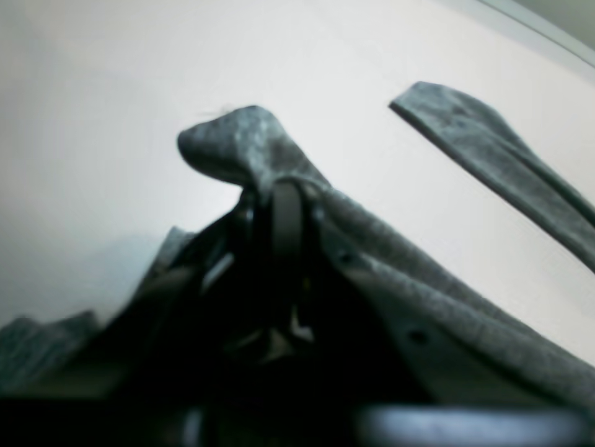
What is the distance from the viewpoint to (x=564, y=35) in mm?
591

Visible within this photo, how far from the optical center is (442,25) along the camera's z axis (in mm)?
468

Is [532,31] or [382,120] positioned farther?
[532,31]

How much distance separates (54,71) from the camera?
23.8cm

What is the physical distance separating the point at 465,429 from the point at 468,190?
32.4 cm

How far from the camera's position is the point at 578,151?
42.7 centimetres

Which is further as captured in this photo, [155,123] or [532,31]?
[532,31]

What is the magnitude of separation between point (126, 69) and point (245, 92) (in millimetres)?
98

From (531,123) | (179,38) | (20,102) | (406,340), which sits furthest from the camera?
(531,123)

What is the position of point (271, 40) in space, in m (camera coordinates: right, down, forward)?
(-0.027, -0.184, 0.338)

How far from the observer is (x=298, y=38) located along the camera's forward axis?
1.158 ft

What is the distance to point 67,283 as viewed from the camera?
178 millimetres

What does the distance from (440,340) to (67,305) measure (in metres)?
0.189

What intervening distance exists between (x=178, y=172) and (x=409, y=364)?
21.4cm

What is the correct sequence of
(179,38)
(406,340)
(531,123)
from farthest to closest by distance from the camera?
(531,123) → (179,38) → (406,340)

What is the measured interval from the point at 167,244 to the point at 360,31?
1.115 ft

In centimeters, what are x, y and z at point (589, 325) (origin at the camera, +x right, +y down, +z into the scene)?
(24.4, 8.5, 29.9)

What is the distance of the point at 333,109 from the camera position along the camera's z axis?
320mm

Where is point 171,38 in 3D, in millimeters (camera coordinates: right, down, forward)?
(-113, -166, 294)

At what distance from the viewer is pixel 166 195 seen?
22.3cm

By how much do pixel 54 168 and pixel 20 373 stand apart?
124 millimetres

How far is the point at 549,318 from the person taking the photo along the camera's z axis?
28.7 centimetres

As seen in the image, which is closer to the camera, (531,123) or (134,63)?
(134,63)
